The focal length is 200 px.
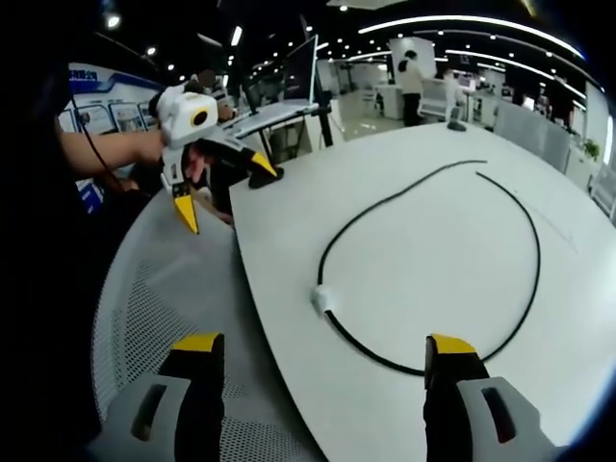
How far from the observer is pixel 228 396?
0.492 feet

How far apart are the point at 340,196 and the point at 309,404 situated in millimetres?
352

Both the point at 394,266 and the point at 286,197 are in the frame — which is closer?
the point at 394,266

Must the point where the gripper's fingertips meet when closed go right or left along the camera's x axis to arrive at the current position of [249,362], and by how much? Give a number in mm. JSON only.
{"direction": "left", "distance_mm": 85}

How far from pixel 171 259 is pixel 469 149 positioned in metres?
0.830

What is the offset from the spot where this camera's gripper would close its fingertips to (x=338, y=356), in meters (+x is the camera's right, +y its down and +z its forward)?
(0.018, 0.062, 0.063)

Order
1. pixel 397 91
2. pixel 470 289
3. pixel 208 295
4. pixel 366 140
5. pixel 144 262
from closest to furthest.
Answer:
pixel 144 262
pixel 470 289
pixel 208 295
pixel 366 140
pixel 397 91

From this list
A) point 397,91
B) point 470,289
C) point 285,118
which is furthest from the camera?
point 397,91

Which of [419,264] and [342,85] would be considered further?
[342,85]

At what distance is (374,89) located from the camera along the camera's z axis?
3366mm

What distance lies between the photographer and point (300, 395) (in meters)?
0.162

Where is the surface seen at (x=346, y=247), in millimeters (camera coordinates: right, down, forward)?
(44, 13, 297)

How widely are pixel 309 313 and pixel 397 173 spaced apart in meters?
0.366

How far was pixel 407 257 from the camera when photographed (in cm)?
26.3

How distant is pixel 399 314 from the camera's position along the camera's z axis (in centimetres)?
20.8

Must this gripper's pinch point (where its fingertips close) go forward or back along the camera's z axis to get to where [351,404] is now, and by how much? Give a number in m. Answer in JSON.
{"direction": "forward", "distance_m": 0.021}

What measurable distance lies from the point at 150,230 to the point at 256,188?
32.2cm

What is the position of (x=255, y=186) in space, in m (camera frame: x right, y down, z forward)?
(-0.160, -0.137, 0.499)

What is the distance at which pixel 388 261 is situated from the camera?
0.266m

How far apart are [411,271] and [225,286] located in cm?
26.4

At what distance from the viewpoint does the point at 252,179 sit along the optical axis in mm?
504

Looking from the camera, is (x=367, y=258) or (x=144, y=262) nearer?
(x=144, y=262)

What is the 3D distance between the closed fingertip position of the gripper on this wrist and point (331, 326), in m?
0.098

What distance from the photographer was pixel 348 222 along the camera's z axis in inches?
13.26

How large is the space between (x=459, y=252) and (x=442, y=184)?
0.199 m

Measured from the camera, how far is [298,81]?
53.2 cm

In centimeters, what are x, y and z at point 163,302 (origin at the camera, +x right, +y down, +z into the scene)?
(-17.5, 7.2, 17.4)
